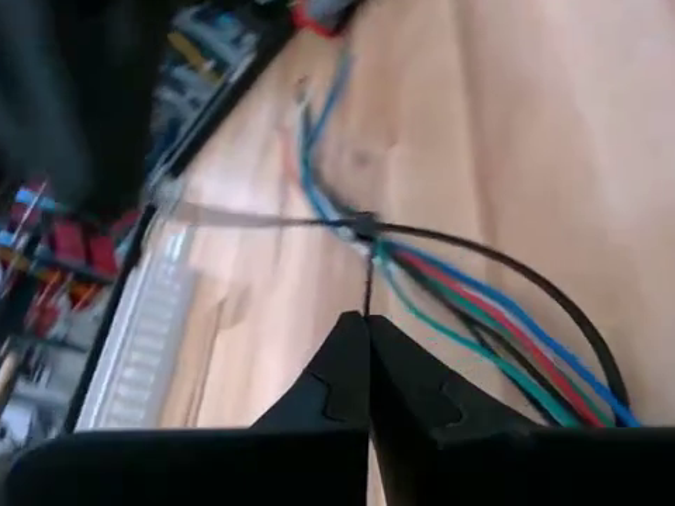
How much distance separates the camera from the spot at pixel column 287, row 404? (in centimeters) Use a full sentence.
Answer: Looking through the camera, the spot at pixel column 287, row 404 is about 6.4 centimeters away.
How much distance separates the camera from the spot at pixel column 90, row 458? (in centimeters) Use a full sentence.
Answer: Looking through the camera, the spot at pixel column 90, row 458 is about 3.3 centimeters away.
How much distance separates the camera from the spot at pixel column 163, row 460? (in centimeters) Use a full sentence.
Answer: Looking through the camera, the spot at pixel column 163, row 460 is about 3.4 centimeters away.
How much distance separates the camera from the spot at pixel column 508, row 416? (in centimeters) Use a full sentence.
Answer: Looking through the camera, the spot at pixel column 508, row 416 is about 6.1 centimeters away.
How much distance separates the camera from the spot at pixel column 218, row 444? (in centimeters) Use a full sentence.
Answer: Looking through the camera, the spot at pixel column 218, row 444 is about 3.4 centimeters away.
